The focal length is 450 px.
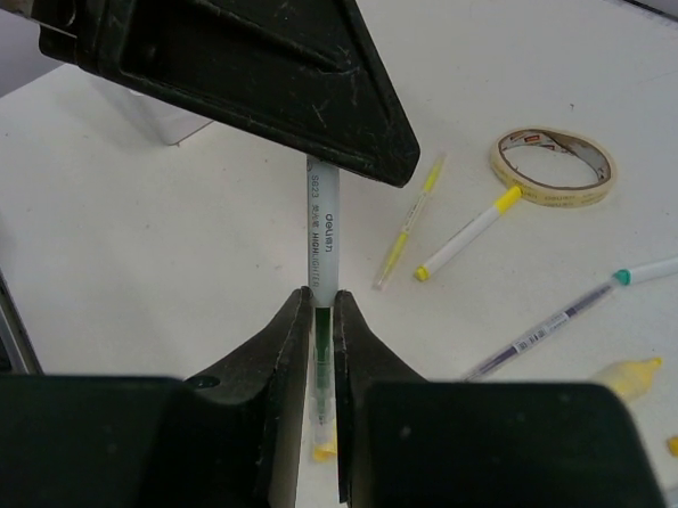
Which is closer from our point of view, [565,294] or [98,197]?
[565,294]

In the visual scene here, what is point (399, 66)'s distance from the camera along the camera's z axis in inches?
19.69

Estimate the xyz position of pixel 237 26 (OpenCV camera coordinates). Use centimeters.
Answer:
(-2.3, -5.1, 9.9)

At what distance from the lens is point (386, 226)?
1.299 ft

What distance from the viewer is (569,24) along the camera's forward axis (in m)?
0.502

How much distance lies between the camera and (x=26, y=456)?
0.100 feet

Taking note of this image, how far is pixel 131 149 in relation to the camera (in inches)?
19.21

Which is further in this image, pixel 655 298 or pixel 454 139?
pixel 454 139

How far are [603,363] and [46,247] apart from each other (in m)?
0.496

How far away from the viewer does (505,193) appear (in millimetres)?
388

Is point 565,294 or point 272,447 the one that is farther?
point 565,294

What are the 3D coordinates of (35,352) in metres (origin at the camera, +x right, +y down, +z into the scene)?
(-0.258, 0.084, 0.377)

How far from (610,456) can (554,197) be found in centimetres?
38.6

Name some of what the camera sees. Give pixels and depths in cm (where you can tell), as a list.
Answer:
- slim white plastic pen (323, 216): 14.3 cm
- thin yellow pen (408, 223): 38.5 cm
- tan tape ring (547, 196)

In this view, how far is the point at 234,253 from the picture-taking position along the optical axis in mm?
402

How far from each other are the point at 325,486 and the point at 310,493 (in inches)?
0.42

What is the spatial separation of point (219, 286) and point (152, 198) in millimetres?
134

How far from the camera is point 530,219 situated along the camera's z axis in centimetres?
38.1
